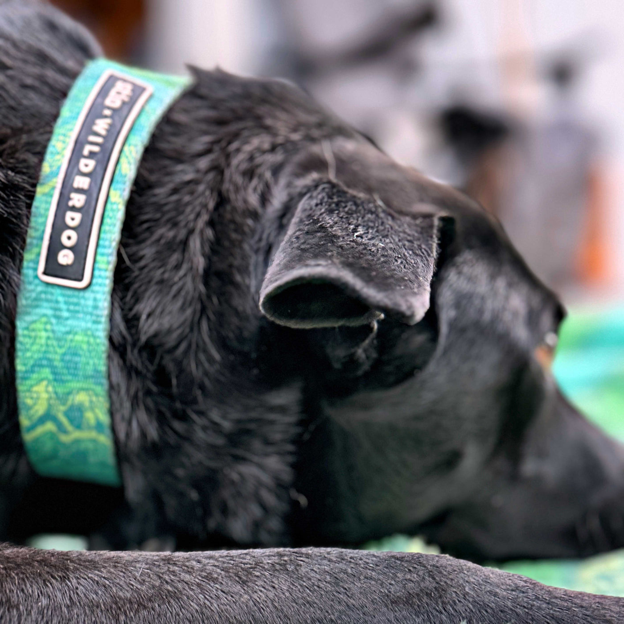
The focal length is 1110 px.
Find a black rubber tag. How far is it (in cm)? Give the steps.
Location: (88, 180)
Opposite edges: (56, 283), (121, 73)
Size in pixels = √((121 - 56)² + (283 - 73)²) = 220 px
Actual size ≈ 5.9 cm
Distance from the camera = focal length · actual size / size in pixels = 1110 · 5.9 / 220 = 29.8 cm
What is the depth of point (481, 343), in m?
0.331
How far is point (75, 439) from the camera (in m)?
0.303
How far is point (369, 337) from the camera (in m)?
0.303
